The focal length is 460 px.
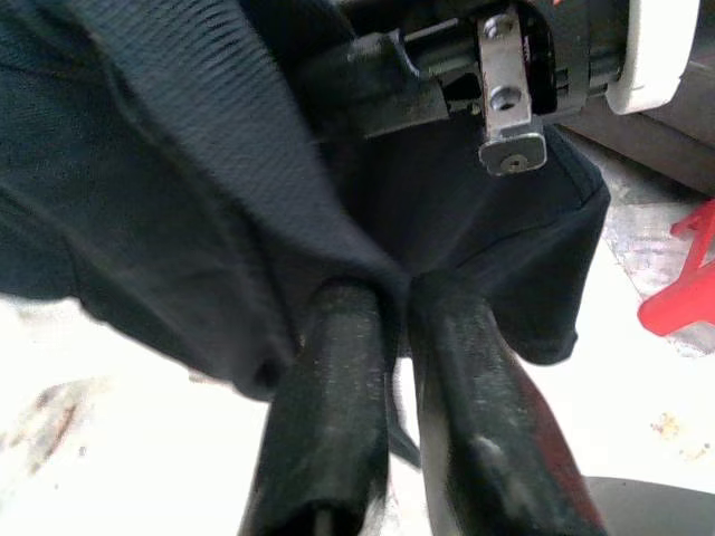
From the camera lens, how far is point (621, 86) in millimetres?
114

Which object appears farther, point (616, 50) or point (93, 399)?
point (93, 399)

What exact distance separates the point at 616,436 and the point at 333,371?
0.921m

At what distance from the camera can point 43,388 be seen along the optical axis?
2.557 feet

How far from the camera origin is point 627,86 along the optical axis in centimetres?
11.2

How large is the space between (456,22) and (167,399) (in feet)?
2.696

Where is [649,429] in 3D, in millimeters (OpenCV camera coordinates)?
(521, 300, 815)

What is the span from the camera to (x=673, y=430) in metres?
0.816

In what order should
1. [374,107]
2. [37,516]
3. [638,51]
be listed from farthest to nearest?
[37,516], [374,107], [638,51]

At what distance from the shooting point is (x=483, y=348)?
0.063 metres

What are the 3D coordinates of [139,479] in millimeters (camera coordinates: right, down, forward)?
(-363, 345, 715)

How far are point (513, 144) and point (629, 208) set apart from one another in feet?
3.772

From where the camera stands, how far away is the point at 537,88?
11.6 cm

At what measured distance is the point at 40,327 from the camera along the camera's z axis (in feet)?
2.737

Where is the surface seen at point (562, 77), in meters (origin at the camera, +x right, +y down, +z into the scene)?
(0.049, -0.046, 0.110)

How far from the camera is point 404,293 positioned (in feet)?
0.277

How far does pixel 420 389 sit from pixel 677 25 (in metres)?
0.096

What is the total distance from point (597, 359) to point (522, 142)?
35.39 inches

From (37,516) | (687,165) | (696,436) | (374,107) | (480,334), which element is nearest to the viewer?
(480,334)

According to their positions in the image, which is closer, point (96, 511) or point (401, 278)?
point (401, 278)

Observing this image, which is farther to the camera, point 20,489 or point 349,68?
point 20,489

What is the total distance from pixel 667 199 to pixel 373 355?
1298 millimetres

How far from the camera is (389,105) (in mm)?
125
